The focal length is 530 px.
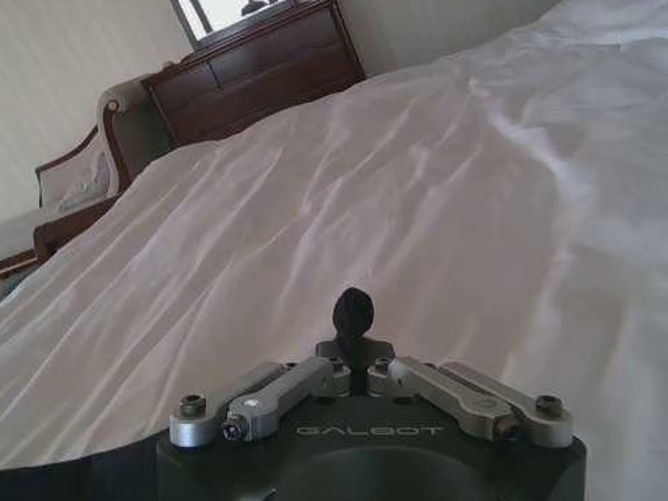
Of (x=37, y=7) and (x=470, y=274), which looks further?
(x=37, y=7)

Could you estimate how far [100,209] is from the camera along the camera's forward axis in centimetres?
163.8

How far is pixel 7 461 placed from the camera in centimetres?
46.2

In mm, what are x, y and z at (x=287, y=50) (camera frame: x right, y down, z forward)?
(-244, -1059, 2777)

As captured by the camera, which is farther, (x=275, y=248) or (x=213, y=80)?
(x=213, y=80)

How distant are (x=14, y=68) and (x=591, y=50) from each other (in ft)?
11.77

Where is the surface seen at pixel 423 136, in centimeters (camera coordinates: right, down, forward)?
(13.5, -17.3, 80.2)

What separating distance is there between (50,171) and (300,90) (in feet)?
6.08

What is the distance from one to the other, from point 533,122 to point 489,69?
0.46m

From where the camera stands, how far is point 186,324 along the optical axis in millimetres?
528

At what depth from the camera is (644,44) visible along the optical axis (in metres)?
0.71

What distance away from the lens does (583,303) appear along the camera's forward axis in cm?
35.4

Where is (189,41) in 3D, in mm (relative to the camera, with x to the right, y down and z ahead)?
(-882, -1274, 3172)

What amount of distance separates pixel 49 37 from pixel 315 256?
3.49 meters

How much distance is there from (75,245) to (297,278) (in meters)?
0.63

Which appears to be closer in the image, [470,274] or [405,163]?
[470,274]

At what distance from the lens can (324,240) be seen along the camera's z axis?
573 millimetres

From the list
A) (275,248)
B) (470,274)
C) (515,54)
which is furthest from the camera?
(515,54)

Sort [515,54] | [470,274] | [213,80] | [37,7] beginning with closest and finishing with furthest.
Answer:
1. [470,274]
2. [515,54]
3. [213,80]
4. [37,7]

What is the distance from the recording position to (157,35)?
3.21m

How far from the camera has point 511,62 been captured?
3.452 ft

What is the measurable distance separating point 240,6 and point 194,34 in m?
0.33

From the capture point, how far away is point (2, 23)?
3211 millimetres
